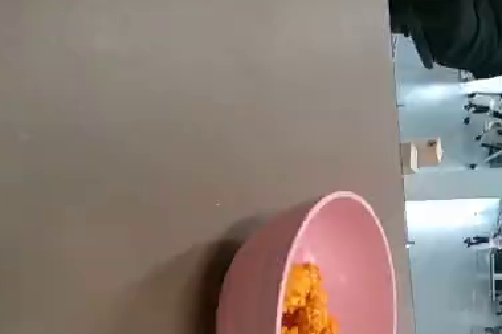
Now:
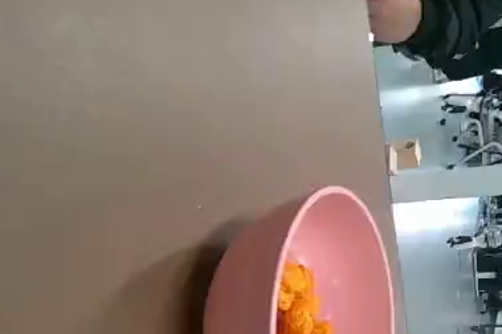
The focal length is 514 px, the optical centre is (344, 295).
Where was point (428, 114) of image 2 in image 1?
[451, 113]
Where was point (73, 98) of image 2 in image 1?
[110, 108]
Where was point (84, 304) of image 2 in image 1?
[112, 291]
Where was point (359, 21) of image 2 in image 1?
[380, 28]
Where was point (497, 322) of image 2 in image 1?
out of view
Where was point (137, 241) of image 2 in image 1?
[160, 237]
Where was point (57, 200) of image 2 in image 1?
[93, 199]
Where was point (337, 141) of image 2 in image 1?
[352, 144]
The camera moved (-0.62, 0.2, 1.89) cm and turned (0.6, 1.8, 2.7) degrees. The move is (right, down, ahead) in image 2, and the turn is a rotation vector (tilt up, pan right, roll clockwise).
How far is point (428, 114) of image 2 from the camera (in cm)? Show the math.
In image 1: (451, 113)
Lens distortion: small
Corrected for the turn = (451, 113) rotated by (-0.6, -1.8, -2.7) degrees = (425, 116)
Shift in x = 425 - 428 = -3 px, too small to triangulate
Depth ≈ 426.6 cm
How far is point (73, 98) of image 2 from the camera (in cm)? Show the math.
In image 1: (110, 108)
Lens distortion: small
Corrected for the turn = (110, 108) rotated by (-0.6, -1.8, -2.7) degrees = (83, 123)
Shift in y = 123 - 98 = 25 px
Pixels from centre = 123 - 295 = -172 px
Depth = (focal length × move down - pixels from centre × move ahead) / shift = (514 × 0.2 - (-172) × 1.89) / 25 = (102.8 - (-325.08)) / 25 = 427.88 / 25 = 17.1 cm
